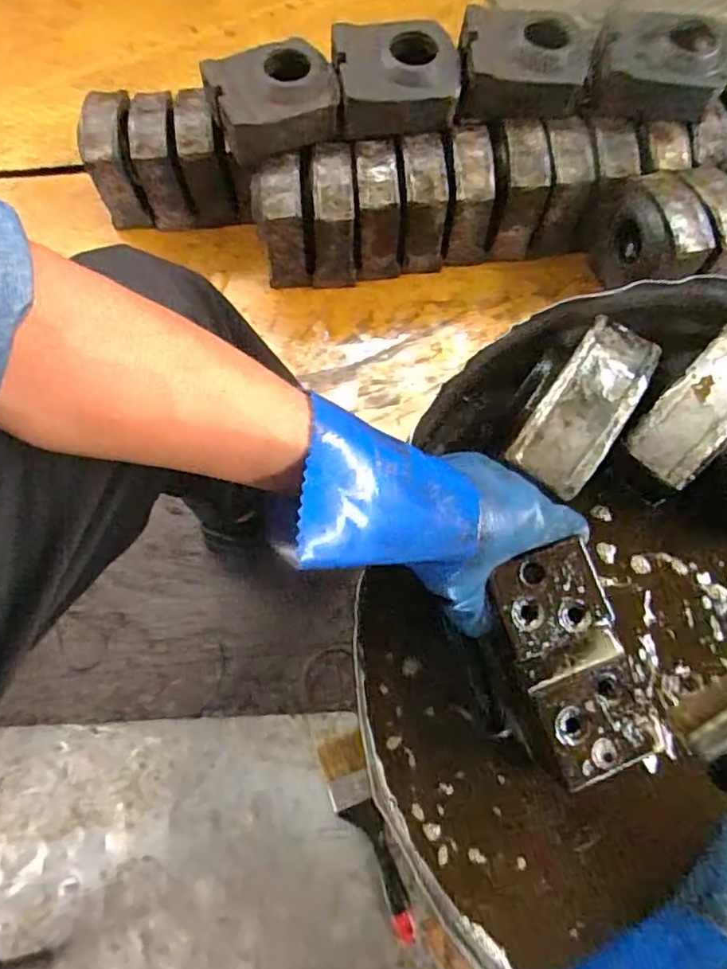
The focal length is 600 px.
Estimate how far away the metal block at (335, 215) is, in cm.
100.7
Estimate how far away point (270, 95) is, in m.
0.874
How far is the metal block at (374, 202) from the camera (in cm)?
99.6
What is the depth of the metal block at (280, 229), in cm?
99.9
